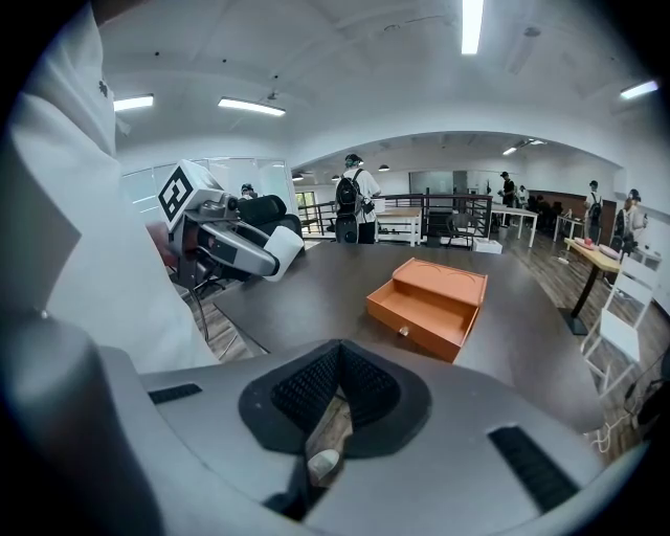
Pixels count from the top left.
Which one is farther, camera-wise: the point at (367, 336) or the point at (455, 228)?
The point at (455, 228)

Which would the camera see as farther away: the point at (215, 264) or the point at (225, 296)?
The point at (225, 296)

Would you say the point at (364, 121) is behind the point at (275, 180), depth-wise, from the camera's view? (yes/no)
No

Given 1.7 m, is the point at (384, 129) nearer the camera than that? (yes/no)
No

Give an estimate of the distance between the point at (364, 121) and the point at (367, 336). [meters]
4.25 m

